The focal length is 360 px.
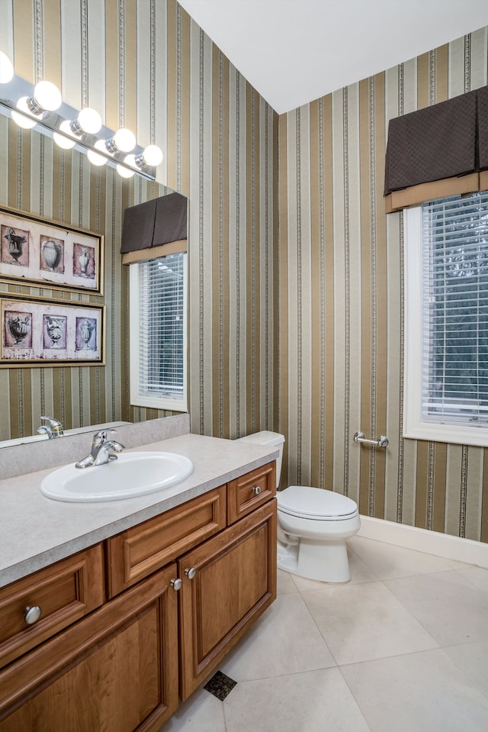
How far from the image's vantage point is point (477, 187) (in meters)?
1.91

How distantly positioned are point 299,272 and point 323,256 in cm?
21

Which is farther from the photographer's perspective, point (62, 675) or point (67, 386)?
point (67, 386)

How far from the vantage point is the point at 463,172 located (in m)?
1.91

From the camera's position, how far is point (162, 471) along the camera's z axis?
1351 millimetres

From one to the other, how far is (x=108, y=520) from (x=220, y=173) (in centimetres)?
197

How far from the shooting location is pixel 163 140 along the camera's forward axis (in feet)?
5.73

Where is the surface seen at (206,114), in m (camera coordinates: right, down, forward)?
(-0.21, -1.40, 2.01)

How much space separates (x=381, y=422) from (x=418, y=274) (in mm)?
926

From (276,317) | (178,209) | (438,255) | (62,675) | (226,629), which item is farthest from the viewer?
(276,317)

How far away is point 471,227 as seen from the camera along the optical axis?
6.63 feet

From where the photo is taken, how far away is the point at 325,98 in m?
2.44

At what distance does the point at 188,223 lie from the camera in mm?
1895

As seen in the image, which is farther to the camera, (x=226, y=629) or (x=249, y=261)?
(x=249, y=261)

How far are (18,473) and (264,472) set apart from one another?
877 millimetres

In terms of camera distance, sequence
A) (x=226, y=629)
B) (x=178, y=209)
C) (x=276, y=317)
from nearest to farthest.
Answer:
(x=226, y=629) → (x=178, y=209) → (x=276, y=317)

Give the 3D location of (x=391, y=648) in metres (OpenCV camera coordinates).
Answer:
(0.60, 1.14, 1.46)

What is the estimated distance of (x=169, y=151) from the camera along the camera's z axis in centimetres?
178

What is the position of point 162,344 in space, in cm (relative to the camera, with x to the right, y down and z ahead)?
(-38, -10, 170)

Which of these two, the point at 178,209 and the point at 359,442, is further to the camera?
the point at 359,442

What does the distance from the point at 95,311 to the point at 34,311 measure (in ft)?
0.76

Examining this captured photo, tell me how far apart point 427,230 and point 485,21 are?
1.05 metres

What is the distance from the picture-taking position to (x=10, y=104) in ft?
3.77
